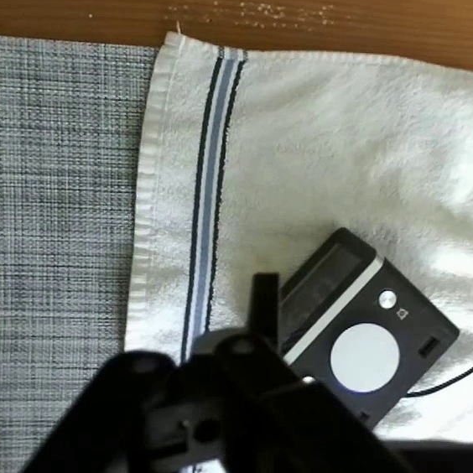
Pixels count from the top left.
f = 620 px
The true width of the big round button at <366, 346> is 4.0 cm.
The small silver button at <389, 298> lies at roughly 34.9 cm from the camera.
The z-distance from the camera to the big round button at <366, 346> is 35.0 cm.
